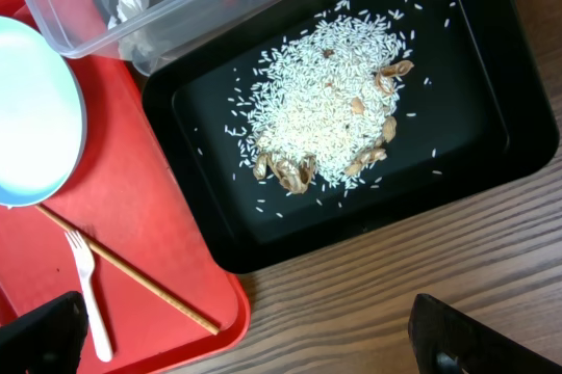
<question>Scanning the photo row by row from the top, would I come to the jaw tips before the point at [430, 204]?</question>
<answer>No.</answer>
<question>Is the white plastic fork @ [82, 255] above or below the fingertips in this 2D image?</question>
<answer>The white plastic fork @ [82, 255] appears above the fingertips in the 2D image.</answer>
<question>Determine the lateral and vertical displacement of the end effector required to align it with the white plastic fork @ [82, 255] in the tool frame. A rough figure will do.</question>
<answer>Move 18 cm left and 15 cm down.</answer>
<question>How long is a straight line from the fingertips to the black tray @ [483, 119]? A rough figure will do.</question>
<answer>It's 27 cm.</answer>
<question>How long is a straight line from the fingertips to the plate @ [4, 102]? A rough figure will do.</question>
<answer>It's 38 cm.</answer>
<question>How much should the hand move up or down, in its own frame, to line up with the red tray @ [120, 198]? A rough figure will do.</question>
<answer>It's 8 cm down.</answer>
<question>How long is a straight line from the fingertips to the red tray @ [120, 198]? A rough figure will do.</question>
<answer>It's 28 cm.</answer>
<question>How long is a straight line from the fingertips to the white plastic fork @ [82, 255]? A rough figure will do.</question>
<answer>It's 32 cm.</answer>
